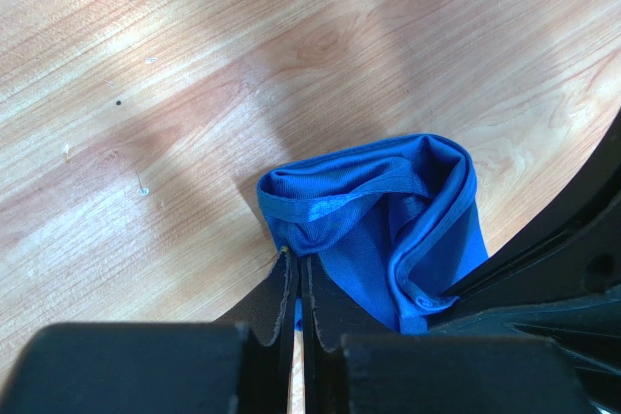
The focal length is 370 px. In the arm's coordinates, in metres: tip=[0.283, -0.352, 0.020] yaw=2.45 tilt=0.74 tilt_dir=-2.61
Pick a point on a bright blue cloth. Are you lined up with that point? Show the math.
Bright blue cloth: pixel (369, 206)
Going straight down, the gripper lands at: (293, 251)
Error right in the image ≈ 0.026 m
Error up in the image ≈ 0.022 m
Image right, in the arm's axes = (cos(yaw), sin(yaw)) = (cos(2.45), sin(2.45)) = (-0.770, 0.638)
Image up, in the arm's axes = (-sin(yaw), cos(yaw)) = (-0.638, -0.770)
Move = error right * image right + error up * image up = 0.026 * (-0.770, 0.638) + 0.022 * (-0.638, -0.770) = (-0.034, 0.000) m
Goal = tip + move = (0.283, -0.352) + (-0.034, 0.000) = (0.249, -0.352) m
Length of the move = sqrt((-0.034)^2 + 0.000^2) = 0.034 m
Lined up (within 0.02 m)? 0.034 >= 0.02, so no
